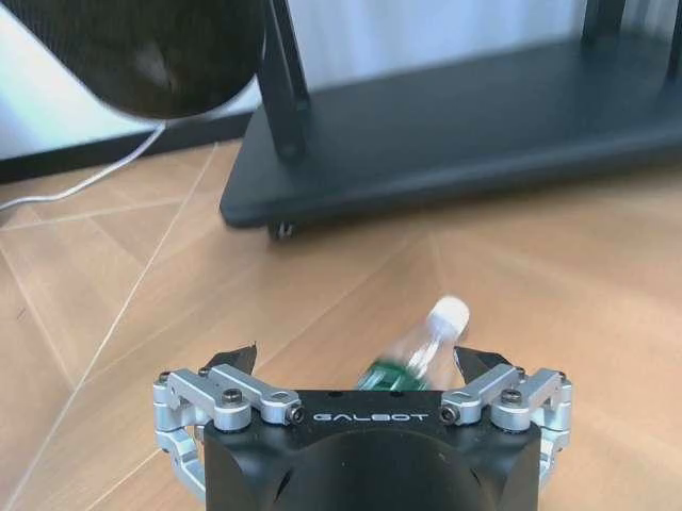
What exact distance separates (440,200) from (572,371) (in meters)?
0.296

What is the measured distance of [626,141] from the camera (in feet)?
1.481

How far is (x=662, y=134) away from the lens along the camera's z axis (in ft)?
1.467

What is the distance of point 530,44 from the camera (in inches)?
30.29

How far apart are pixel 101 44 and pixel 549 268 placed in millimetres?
445

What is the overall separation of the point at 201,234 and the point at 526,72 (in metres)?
0.569

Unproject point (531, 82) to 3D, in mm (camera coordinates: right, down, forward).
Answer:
(294, -267, 625)

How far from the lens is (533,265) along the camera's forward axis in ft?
1.474

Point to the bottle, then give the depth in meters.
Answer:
(421, 357), 0.328 meters

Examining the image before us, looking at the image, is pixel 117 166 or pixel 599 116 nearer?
pixel 599 116

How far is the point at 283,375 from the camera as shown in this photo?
1.318 feet

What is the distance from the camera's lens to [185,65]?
1.019ft

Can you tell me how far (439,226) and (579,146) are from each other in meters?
0.178

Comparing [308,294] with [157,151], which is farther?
[157,151]

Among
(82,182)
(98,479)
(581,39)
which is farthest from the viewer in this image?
(82,182)

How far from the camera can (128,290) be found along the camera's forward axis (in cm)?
56.3

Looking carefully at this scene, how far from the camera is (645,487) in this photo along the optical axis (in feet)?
0.903

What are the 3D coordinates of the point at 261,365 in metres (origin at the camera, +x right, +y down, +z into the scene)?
(-0.074, 0.106, 0.416)
